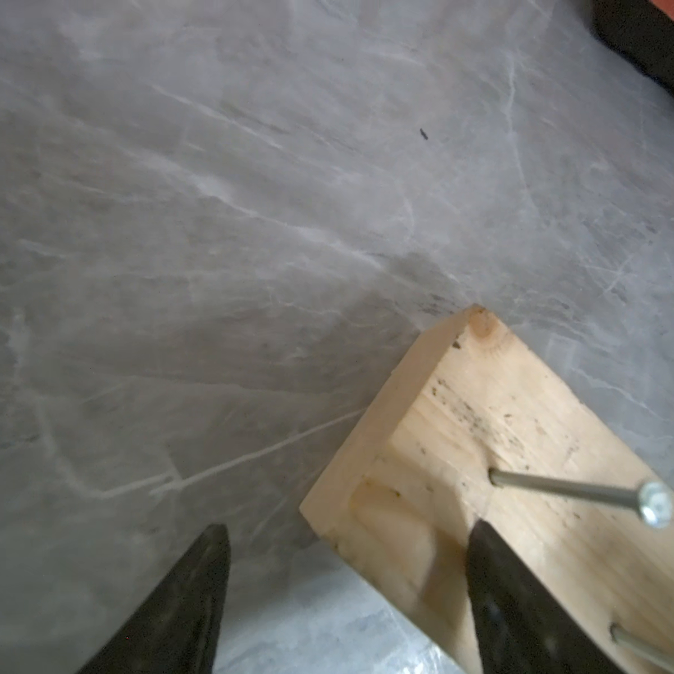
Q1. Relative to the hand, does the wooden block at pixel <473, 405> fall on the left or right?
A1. right

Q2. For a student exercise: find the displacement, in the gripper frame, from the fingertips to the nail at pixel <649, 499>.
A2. right 56 mm / up 31 mm / back 13 mm

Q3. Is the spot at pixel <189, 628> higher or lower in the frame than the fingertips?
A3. lower

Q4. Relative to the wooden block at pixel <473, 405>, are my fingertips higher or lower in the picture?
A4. lower

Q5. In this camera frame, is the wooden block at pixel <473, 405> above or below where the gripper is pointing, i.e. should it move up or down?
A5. up

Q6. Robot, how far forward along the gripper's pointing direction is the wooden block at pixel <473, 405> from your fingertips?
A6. roughly 24 mm

